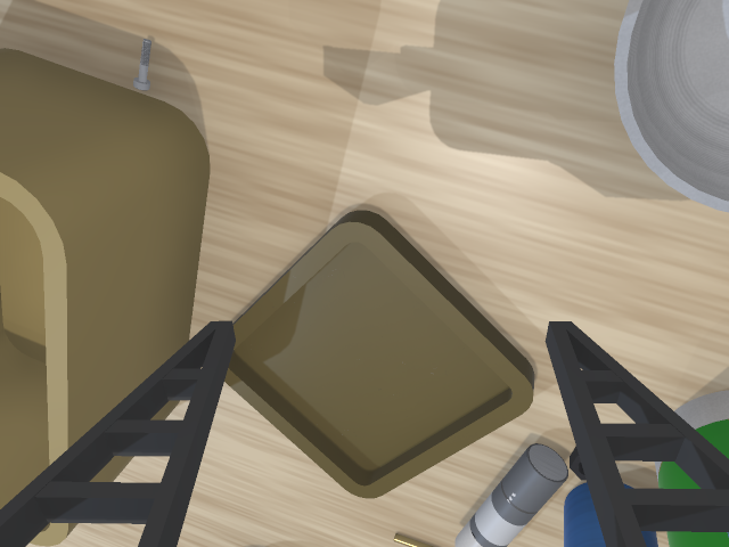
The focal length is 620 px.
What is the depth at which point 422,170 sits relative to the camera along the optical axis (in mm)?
212

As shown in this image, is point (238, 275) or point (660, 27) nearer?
point (660, 27)

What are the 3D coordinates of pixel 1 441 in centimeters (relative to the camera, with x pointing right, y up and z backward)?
(-15.6, -7.2, -26.7)

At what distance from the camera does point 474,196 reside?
0.211m

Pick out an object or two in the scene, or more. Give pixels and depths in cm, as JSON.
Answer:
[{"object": "bin", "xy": [101, 253], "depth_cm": 18.2}, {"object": "battery", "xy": [515, 499], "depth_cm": 24.5}, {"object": "bolt", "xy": [144, 67], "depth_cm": 21.9}, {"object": "tray", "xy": [375, 359], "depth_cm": 25.1}]

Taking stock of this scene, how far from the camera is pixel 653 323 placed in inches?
8.44

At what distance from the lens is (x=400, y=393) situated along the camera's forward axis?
0.255 metres

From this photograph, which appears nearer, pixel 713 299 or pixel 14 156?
pixel 14 156

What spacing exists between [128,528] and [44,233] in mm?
258

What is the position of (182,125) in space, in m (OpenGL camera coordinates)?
(-0.065, 0.053, -0.222)

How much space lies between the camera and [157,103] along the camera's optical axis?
224 mm

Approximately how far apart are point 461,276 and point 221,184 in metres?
0.098

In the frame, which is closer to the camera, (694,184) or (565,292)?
(694,184)

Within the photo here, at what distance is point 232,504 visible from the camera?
12.75 inches

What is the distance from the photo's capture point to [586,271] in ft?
0.697

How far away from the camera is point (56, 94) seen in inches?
8.22

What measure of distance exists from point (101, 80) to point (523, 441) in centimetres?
21.6

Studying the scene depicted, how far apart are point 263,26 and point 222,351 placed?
129 mm
